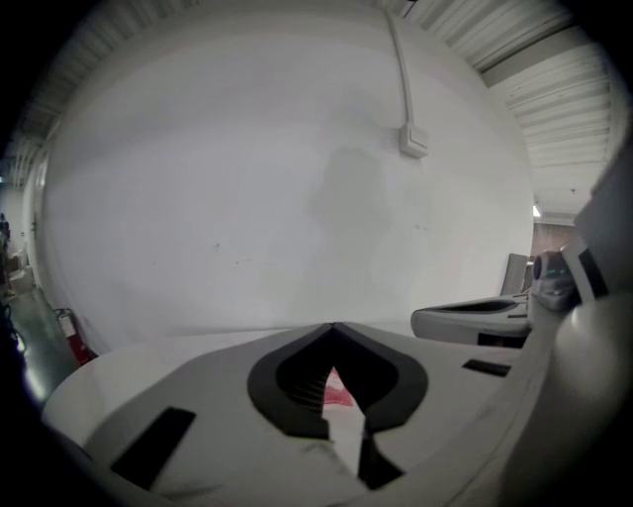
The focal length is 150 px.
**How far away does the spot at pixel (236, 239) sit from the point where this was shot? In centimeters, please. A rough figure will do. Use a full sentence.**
From the lens, the spot at pixel (236, 239) is about 34 centimeters away.

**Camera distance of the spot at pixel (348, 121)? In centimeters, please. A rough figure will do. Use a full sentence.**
Looking through the camera, the spot at pixel (348, 121) is about 34 centimeters away.

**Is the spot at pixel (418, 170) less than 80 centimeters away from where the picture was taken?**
Yes

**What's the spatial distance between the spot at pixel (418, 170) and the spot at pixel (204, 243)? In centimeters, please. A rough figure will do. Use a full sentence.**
The spot at pixel (204, 243) lies at a distance from the spot at pixel (418, 170) of about 66 centimeters.

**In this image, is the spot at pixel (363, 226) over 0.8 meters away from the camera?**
No

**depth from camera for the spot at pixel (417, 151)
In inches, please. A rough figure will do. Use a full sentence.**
The spot at pixel (417, 151) lies at roughly 14 inches from the camera.

